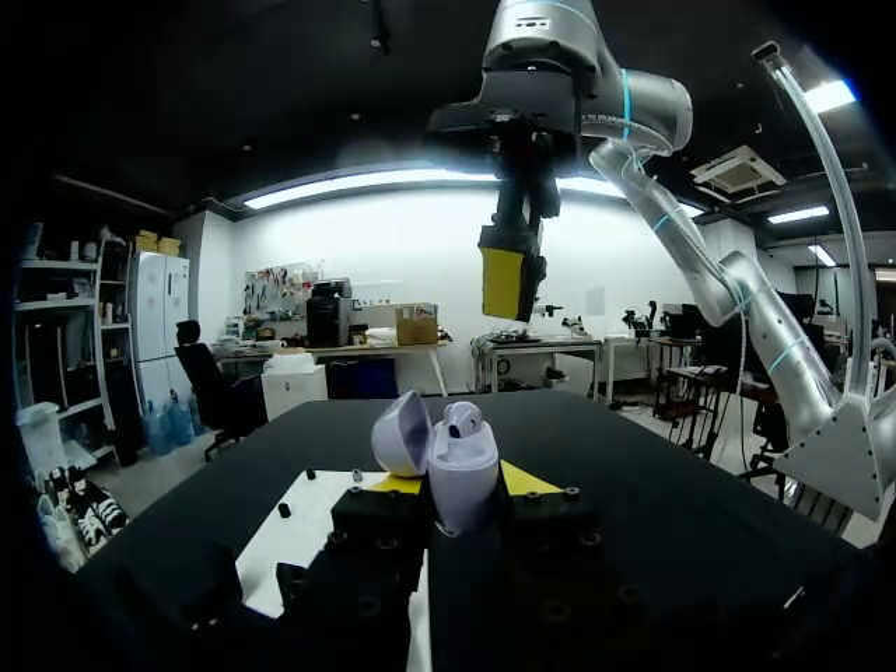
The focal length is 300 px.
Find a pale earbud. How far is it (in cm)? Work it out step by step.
Pixel: (462, 416)
Edges: (444, 420), (482, 420)
Apparent size = 482 - 444 = 38 px
Actual size ≈ 1.5 cm
Depth = focal length · actual size / apparent size = 300 · 1.5 / 38 = 11.8 cm
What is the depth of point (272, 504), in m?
0.237
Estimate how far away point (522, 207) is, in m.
0.150
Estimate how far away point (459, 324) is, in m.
3.069
